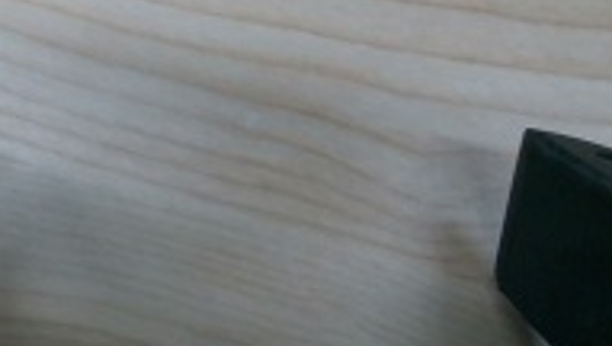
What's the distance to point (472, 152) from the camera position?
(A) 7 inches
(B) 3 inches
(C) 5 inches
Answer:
C
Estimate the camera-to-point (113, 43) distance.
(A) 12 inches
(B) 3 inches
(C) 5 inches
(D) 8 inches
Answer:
C
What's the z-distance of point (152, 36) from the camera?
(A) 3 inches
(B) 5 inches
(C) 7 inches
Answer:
B
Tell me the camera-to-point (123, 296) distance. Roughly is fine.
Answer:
4 inches
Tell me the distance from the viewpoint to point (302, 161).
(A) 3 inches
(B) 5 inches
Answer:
B
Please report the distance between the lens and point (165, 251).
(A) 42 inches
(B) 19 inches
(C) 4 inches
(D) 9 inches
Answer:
C
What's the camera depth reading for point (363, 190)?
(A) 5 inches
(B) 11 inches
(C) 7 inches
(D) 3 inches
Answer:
A
